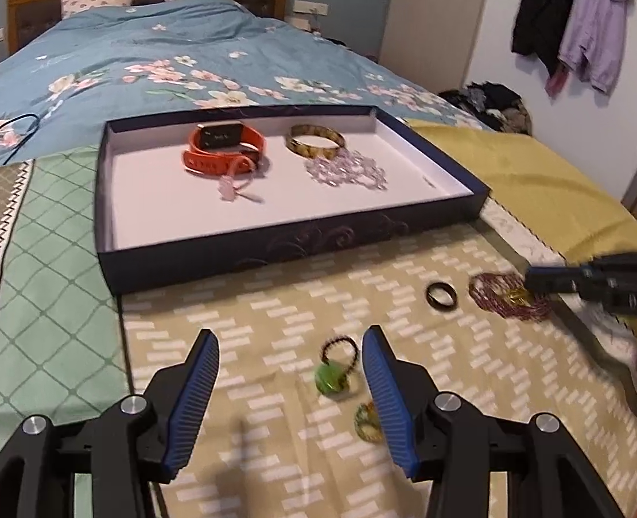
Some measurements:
The green pendant at x=332, y=375 appears at a camera distance of 15.5 centimetres.
The estimated depth of the surface at x=501, y=21 from the camera is 144.6 centimetres.
The depth of the surface at x=229, y=69 is 83.6 centimetres.
